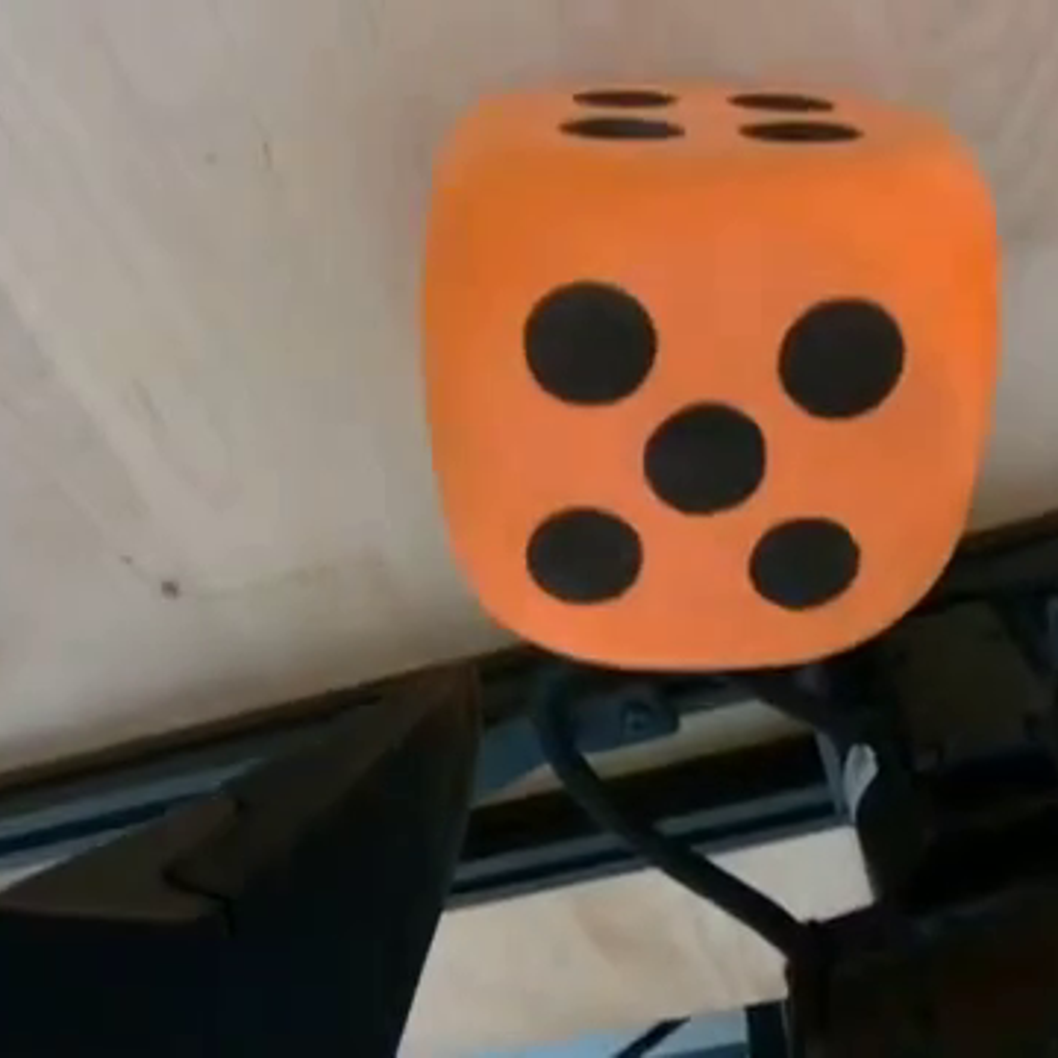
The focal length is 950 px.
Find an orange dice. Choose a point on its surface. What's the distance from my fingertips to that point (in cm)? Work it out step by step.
Where the fingertips would meet: at (763, 696), depth ≈ 10.9 cm
Orange dice: at (715, 254), depth ≈ 11.6 cm
Ahead = object depth - fingertip depth = 11.6 - 10.9 = 0.7 cm
Right of the fingertips ≈ -0.5 cm
Down from the fingertips ≈ -5.3 cm
Distance = sqrt(ahead^2 + right^2 + down^2) = sqrt(0.7^2 + (-0.5)^2 + (-5.3)^2) = 5.4 cm
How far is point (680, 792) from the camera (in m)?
0.258
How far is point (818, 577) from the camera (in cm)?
13.9
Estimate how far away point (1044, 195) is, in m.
0.191
